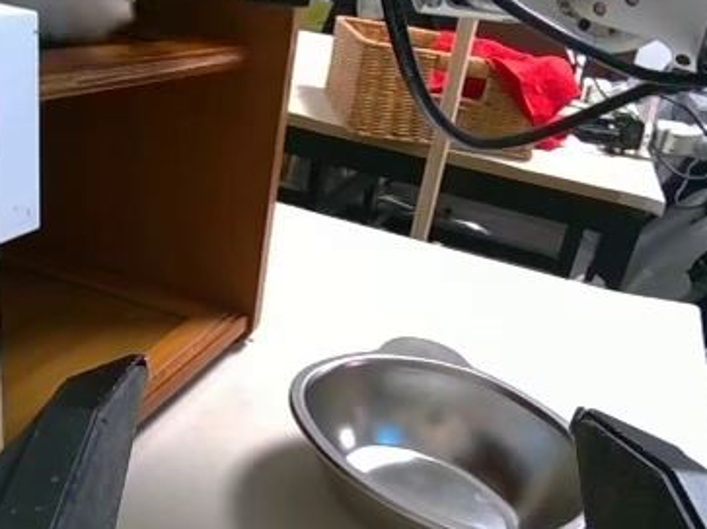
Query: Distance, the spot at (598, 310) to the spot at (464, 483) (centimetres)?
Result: Best guess: 34.6 centimetres.
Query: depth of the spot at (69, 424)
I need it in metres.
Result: 0.079 metres, roughly.
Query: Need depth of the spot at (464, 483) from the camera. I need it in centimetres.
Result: It's roughly 38.7 centimetres from the lens.
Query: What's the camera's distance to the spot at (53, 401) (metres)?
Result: Roughly 0.083 metres from the viewpoint.
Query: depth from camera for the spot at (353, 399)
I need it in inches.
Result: I'd estimate 15.7 inches.
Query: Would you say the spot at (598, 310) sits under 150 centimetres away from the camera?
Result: yes
